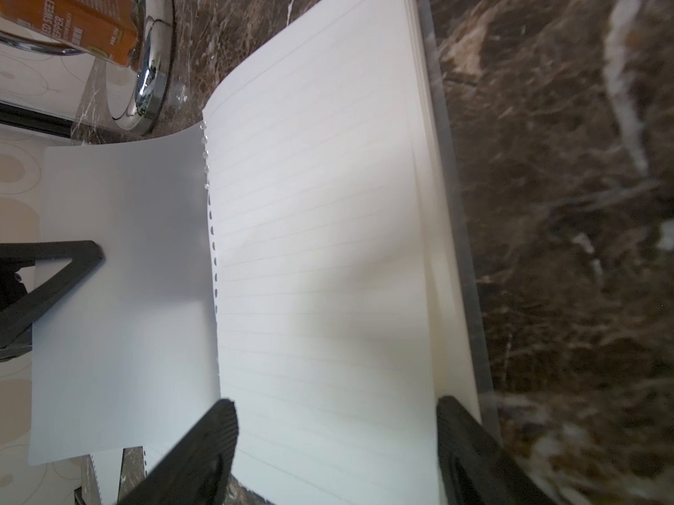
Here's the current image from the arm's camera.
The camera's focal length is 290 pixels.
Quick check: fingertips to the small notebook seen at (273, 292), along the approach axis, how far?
About 63 mm, forward only.

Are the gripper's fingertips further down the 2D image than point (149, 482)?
No.

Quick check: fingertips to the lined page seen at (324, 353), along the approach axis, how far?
About 36 mm, forward only.

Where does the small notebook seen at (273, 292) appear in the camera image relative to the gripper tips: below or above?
In the camera image, the small notebook seen at (273, 292) is above the gripper tips.

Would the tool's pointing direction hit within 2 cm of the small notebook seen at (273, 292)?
no

